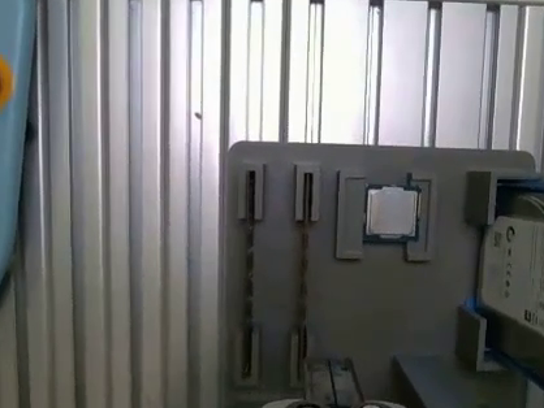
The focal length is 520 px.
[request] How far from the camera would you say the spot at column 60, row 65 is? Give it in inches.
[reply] 13.6 inches.
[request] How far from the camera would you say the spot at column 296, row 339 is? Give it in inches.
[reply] 13.3 inches.
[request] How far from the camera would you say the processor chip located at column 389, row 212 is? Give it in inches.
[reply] 13.1 inches.
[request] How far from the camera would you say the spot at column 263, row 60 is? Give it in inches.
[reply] 13.6 inches.
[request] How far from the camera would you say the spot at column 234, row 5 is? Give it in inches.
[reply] 13.6 inches.
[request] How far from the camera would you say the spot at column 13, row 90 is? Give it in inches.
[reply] 12.4 inches.
